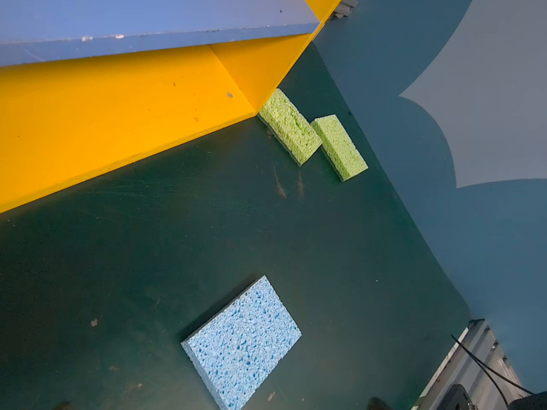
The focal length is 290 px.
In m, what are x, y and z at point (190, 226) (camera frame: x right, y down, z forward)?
(-0.093, 0.023, 0.306)

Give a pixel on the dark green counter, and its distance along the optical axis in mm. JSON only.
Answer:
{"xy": [39, 320], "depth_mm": 182}

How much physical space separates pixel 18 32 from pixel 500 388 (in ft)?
2.60

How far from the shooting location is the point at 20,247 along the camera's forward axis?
0.640ft

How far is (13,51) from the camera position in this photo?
0.408ft

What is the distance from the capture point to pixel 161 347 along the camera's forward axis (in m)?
0.23

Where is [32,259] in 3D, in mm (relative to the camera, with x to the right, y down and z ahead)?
(-195, 40, 197)

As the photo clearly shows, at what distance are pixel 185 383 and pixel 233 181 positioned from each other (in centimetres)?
23.0

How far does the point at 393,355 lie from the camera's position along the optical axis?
1.409ft

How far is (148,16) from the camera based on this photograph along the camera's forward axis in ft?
0.63

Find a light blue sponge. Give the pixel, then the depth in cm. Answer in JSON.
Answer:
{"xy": [241, 345], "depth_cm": 26.5}

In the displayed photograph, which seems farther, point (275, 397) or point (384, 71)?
point (384, 71)

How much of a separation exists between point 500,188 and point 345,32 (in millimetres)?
418

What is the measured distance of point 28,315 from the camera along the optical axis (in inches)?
7.07

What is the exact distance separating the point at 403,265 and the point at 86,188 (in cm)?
51.6

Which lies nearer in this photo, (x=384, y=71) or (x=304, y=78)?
(x=304, y=78)

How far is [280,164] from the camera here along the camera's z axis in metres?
0.46

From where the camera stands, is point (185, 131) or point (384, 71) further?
point (384, 71)

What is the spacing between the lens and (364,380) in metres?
0.37
